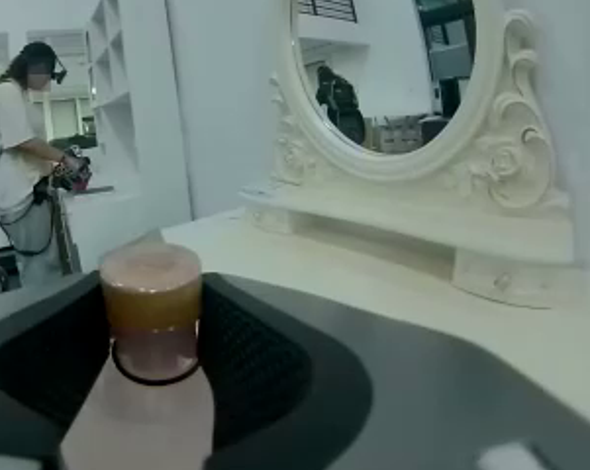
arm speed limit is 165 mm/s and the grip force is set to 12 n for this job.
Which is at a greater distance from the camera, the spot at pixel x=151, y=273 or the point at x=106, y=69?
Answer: The point at x=106, y=69.
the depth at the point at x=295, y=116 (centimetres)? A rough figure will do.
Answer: 77 cm.
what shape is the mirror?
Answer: the mirror is oval.
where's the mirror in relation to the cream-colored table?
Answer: on top of the table
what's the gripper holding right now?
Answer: it's holding a small round container with a pinkish top and an amber-brown band.
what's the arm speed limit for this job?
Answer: the arm speed limit is 165 mm/s.
